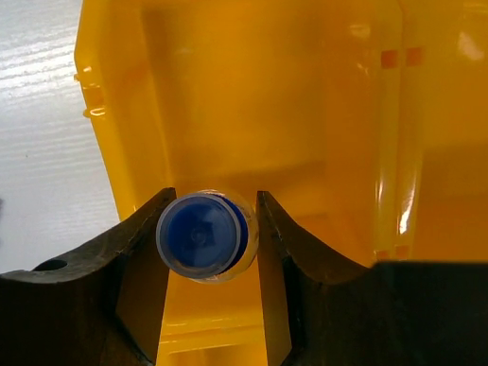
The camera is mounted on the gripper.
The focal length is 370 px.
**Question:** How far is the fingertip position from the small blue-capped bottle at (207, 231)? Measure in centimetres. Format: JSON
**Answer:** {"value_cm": 3.0}

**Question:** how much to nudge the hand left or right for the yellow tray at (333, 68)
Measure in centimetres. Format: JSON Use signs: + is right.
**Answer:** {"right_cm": 6.1}

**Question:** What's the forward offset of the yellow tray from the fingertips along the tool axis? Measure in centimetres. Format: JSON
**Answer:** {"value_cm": 8.2}

